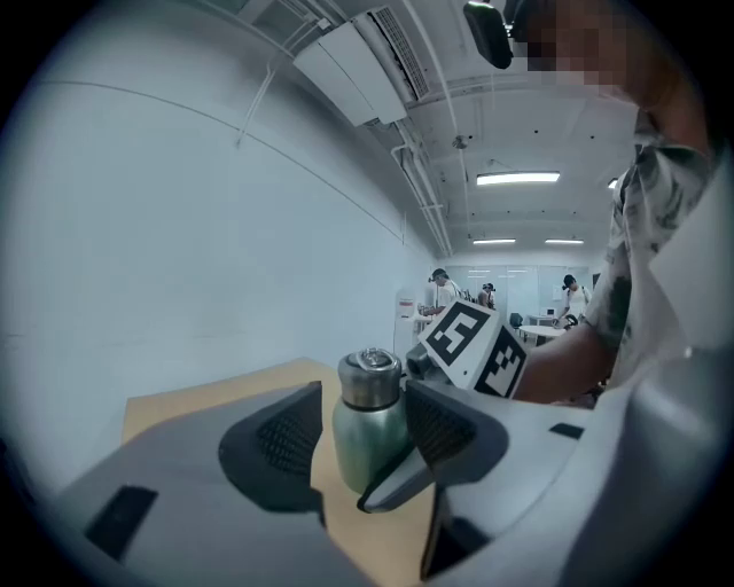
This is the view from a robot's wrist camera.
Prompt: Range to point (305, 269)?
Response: 123cm

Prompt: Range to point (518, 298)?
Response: 475cm

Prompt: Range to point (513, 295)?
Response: 485cm

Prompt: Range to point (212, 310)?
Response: 70cm

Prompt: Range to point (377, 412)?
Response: 13cm

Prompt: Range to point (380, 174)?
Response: 227cm

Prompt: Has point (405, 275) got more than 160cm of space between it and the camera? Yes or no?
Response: Yes

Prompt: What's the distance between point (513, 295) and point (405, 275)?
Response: 462cm

